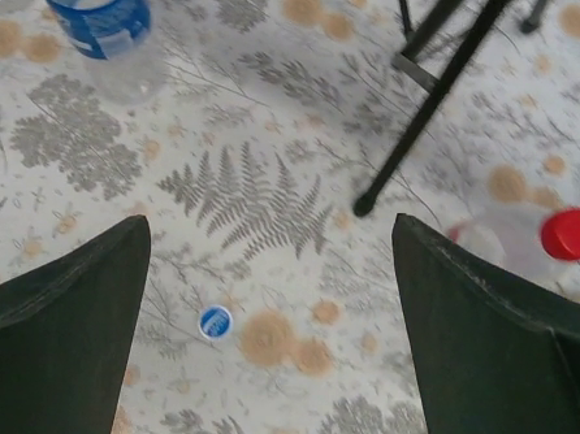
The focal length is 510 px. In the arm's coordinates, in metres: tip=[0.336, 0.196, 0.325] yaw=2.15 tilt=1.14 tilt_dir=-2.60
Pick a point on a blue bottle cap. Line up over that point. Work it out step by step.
Blue bottle cap: at (216, 319)
Where the gripper would land: (246, 276)
Error right in the picture ≈ -0.024 m
Error up in the picture ≈ -0.035 m
Picture right, in the arm's axes = (cos(yaw), sin(yaw)) = (cos(2.15), sin(2.15)) = (-0.547, 0.837)
Picture up, in the arm's axes = (-sin(yaw), cos(yaw)) = (-0.837, -0.547)
Move = error right · picture right + error up · picture up = -0.024 · (-0.547, 0.837) + (-0.035) · (-0.837, -0.547) = (0.042, -0.001) m
Target = tip + move = (0.336, 0.196) + (0.042, -0.001) = (0.378, 0.195) m
Distance to move = √(0.042² + (-0.001)²) = 0.042 m
Lined up already (within 0.02 m)? 0.042 ≥ 0.02, so no
